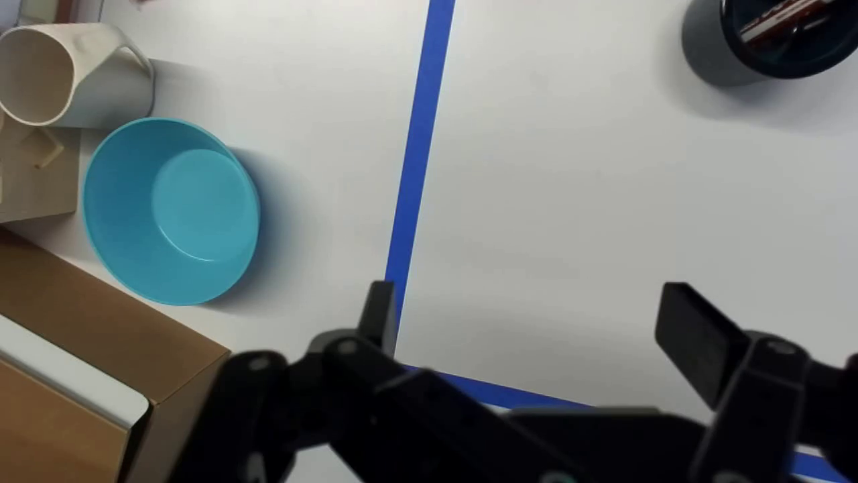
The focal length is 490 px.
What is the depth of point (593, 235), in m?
0.467
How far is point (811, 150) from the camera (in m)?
0.431
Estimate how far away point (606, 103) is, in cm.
44.6
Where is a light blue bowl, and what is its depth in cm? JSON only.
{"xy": [171, 200], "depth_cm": 50.8}
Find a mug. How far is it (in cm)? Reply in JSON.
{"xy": [78, 89], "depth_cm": 40.8}
